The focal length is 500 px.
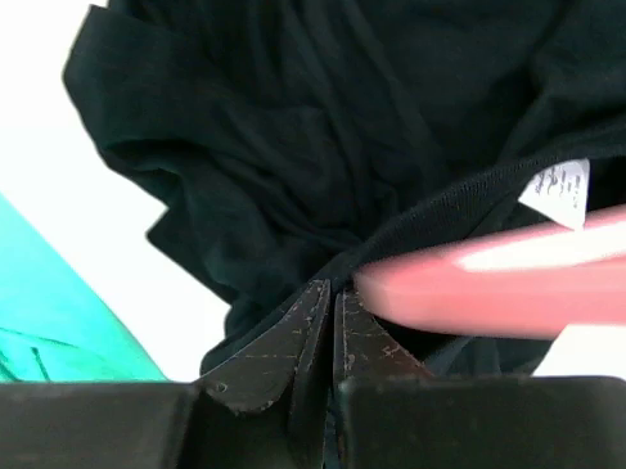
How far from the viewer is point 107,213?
312 mm

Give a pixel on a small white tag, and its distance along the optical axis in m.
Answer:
(557, 194), 0.157 m

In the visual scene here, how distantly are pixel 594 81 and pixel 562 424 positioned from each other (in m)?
0.17

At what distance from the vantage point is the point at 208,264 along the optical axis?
0.20 m

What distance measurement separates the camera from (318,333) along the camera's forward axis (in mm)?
101

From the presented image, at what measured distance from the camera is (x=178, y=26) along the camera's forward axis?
222 mm

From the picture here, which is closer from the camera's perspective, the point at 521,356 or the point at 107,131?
the point at 521,356

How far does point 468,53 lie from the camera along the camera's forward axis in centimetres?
18.6

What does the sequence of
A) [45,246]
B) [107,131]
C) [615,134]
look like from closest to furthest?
1. [615,134]
2. [107,131]
3. [45,246]

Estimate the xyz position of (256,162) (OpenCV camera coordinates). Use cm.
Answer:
(-2.2, -2.8, 20.0)

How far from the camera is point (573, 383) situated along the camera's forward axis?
3.2 cm

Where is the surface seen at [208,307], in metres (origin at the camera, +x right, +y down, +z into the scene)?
(-0.063, 0.045, 0.311)

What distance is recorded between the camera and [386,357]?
8.6 cm

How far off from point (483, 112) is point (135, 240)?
21.7cm

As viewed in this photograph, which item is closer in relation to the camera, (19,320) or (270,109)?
(270,109)

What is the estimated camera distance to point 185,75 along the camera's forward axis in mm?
201

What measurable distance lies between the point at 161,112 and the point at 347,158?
0.243 feet

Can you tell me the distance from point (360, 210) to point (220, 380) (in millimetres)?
136
